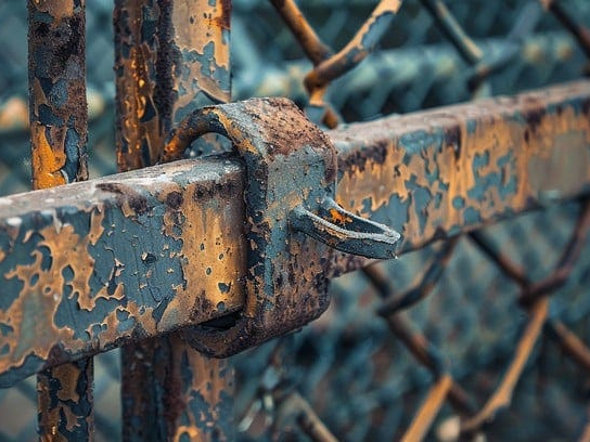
### Can you tell how far the metal latch is from the camera? Tell me briefly.
The metal latch sits about 44.6cm away.

